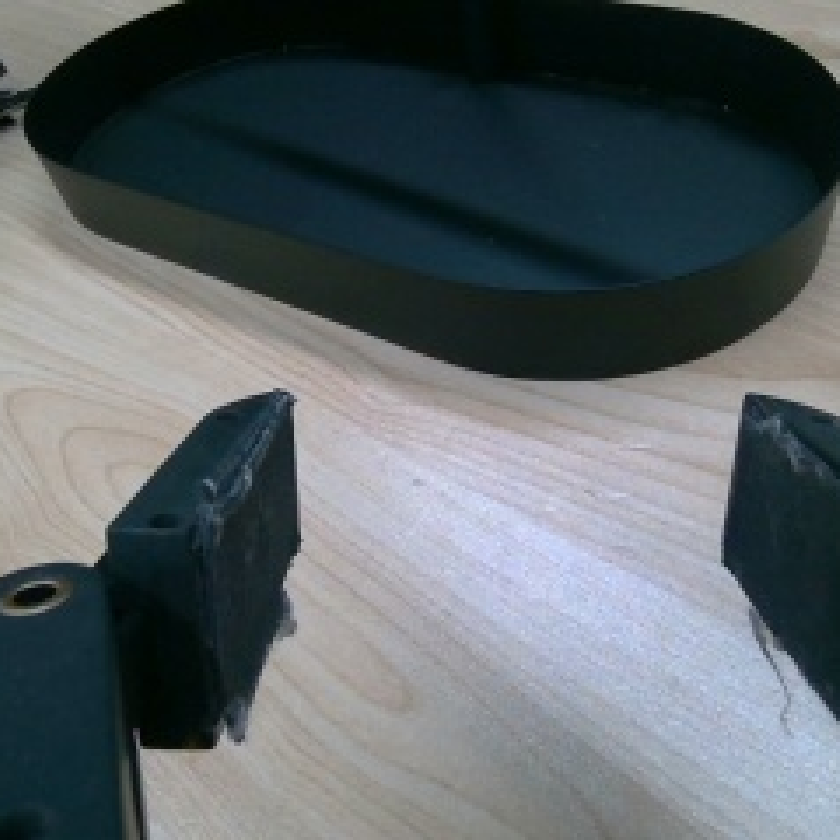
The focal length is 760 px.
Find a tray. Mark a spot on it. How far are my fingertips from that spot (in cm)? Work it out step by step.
Where the fingertips would meet: pixel (509, 478), depth ≈ 11.2 cm
Tray: pixel (516, 180), depth ≈ 25.4 cm
Ahead = object depth − fingertip depth = 25.4 − 11.2 = 14.2 cm
Right of the fingertips ≈ 1.4 cm
Down from the fingertips ≈ -8.9 cm
Total distance = √(ahead² + right² + down²) = √(14.2² + 1.4² + (-8.9)²) = 16.8 cm
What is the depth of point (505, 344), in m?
0.189
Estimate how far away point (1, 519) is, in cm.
18.8
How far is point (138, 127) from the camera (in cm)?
31.7
